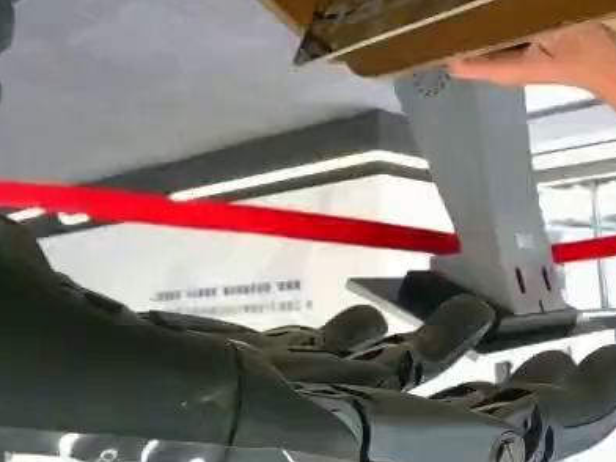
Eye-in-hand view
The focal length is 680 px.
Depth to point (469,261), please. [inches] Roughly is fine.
About 48 in

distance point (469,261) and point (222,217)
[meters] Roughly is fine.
About 0.48 m

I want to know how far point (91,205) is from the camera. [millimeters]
About 872 mm

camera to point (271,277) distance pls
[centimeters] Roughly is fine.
About 349 cm

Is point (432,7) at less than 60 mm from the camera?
No

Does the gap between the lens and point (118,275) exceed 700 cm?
No

